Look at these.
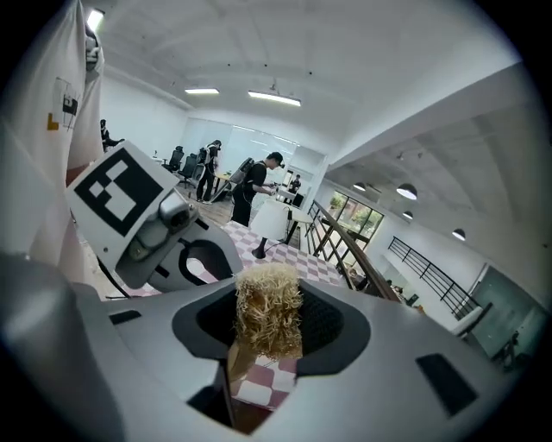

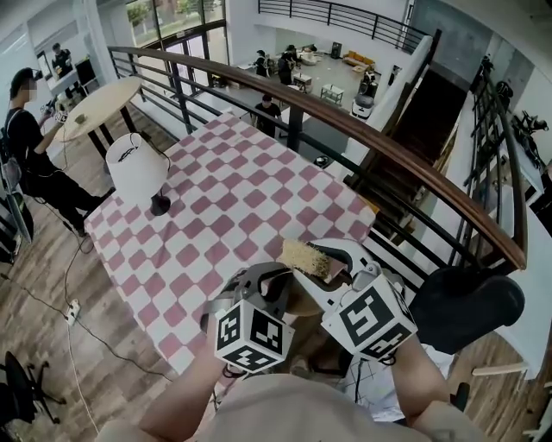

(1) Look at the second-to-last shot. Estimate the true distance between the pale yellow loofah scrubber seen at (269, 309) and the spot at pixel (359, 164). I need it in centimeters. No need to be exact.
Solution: 577 cm
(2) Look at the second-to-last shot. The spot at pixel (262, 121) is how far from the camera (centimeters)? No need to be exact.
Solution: 323 cm
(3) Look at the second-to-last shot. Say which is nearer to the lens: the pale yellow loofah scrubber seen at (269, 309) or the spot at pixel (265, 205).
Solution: the pale yellow loofah scrubber seen at (269, 309)
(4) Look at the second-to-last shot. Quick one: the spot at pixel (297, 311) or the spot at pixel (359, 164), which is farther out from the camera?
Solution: the spot at pixel (359, 164)
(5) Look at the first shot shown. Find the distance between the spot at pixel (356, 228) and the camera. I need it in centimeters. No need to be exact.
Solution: 570 cm
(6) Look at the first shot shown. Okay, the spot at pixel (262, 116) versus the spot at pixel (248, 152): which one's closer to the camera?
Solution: the spot at pixel (262, 116)
